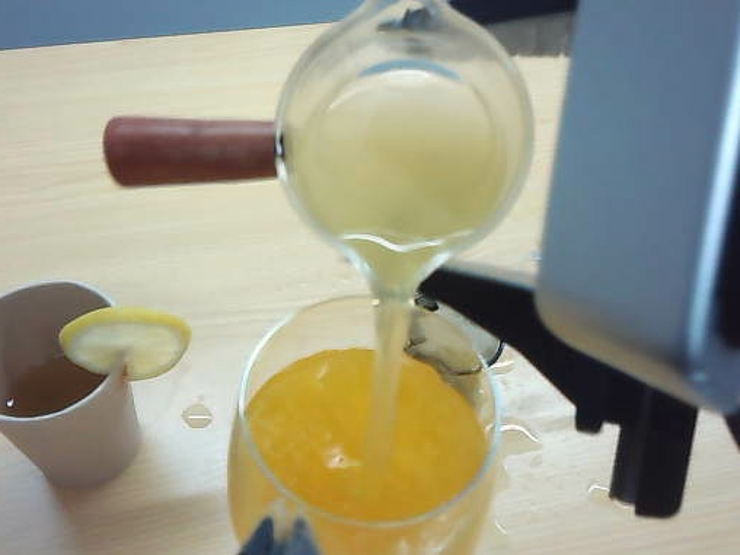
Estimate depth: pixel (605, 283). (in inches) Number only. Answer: 3.3
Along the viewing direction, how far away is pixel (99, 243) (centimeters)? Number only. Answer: 45.6
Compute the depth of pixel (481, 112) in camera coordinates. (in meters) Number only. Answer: 0.160
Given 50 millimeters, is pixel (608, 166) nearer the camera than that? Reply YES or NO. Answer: NO
